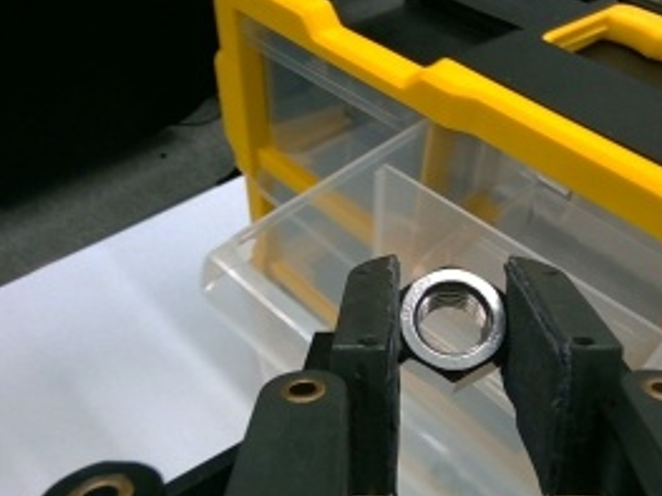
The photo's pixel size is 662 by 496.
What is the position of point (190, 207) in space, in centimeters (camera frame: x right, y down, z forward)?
(-15.1, -4.3, 62.9)

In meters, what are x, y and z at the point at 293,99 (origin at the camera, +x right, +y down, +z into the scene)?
(-0.019, -0.078, 0.296)

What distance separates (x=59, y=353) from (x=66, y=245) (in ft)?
3.358

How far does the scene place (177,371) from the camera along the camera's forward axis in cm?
47.6

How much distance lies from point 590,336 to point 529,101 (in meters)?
0.135

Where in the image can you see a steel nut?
[449,315]

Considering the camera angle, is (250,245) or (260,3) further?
(260,3)

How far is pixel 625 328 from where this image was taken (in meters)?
0.152

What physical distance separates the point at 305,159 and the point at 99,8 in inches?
49.02

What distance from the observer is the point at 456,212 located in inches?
7.28

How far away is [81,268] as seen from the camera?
0.561 metres

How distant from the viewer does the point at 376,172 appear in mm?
204

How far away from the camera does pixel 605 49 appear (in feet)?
0.836

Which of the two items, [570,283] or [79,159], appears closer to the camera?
[570,283]

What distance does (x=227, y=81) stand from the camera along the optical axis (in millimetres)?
312

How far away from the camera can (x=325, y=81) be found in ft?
0.815

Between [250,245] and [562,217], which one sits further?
[562,217]

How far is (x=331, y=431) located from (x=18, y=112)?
149.4cm
